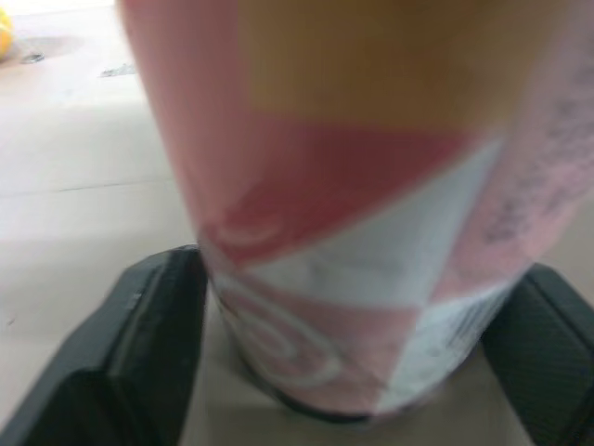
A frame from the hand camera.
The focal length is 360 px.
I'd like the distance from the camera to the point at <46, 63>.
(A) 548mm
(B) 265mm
(B)

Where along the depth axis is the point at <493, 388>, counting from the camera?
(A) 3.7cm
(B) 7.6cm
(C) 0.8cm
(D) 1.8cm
(B)

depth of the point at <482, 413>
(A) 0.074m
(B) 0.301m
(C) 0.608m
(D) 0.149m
(A)

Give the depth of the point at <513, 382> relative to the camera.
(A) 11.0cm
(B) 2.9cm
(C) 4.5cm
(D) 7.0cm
(D)

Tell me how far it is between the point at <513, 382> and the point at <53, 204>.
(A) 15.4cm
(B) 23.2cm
(A)

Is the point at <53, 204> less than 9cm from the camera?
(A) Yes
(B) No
(B)

